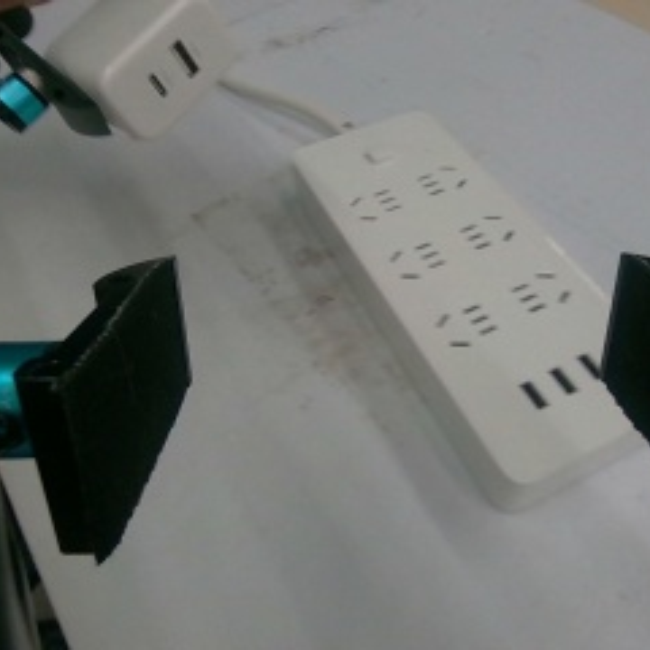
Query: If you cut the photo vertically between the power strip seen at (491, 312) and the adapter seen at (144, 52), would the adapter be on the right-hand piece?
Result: No
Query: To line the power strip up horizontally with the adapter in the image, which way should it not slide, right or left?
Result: Right
